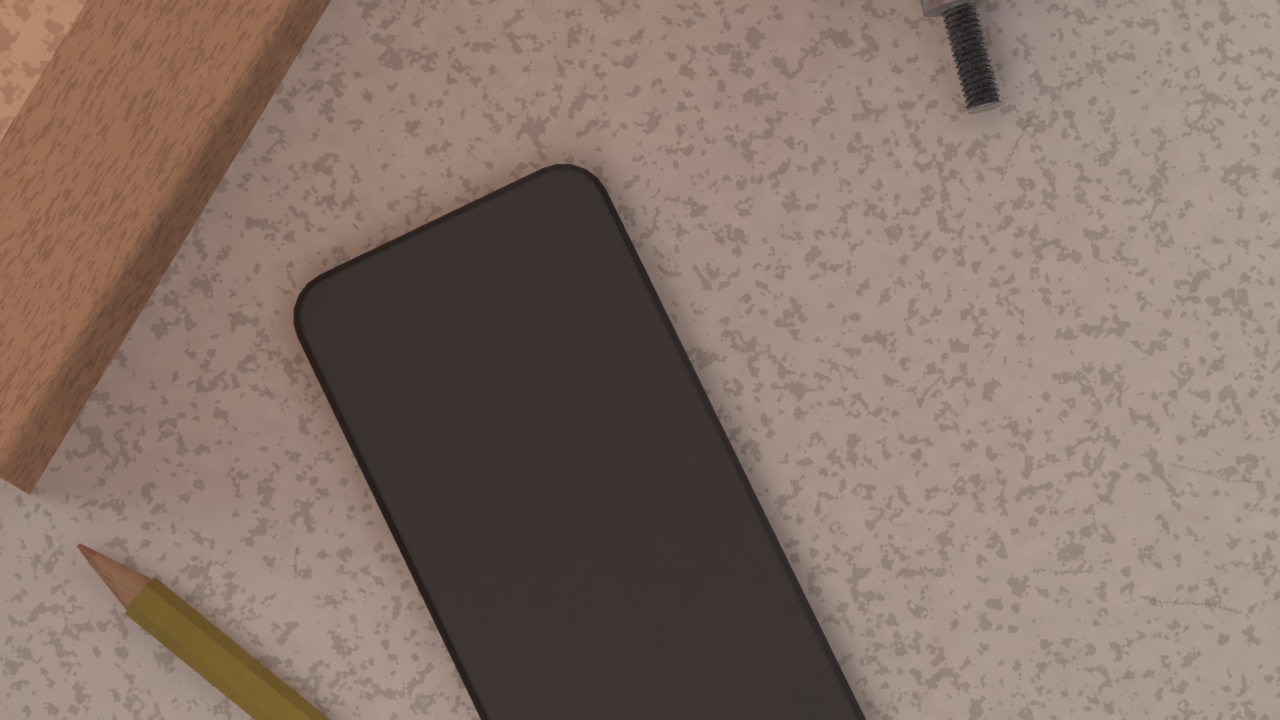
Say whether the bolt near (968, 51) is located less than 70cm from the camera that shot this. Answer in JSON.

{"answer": false}

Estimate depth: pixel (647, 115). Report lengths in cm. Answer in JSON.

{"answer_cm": 97.7}

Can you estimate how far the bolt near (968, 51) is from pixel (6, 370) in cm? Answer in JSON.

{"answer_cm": 22.6}

